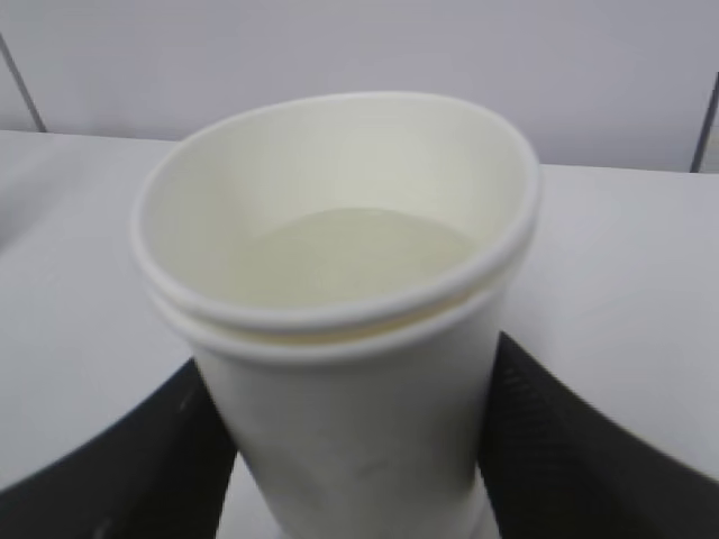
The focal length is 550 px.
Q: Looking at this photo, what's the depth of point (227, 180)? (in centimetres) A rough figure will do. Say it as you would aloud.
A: thirteen centimetres
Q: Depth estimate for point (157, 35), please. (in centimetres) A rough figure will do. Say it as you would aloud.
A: thirty-two centimetres
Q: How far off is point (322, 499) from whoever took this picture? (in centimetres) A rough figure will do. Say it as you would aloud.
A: eleven centimetres
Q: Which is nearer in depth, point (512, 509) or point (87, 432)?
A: point (512, 509)
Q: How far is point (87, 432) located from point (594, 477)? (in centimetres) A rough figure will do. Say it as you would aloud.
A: seventeen centimetres
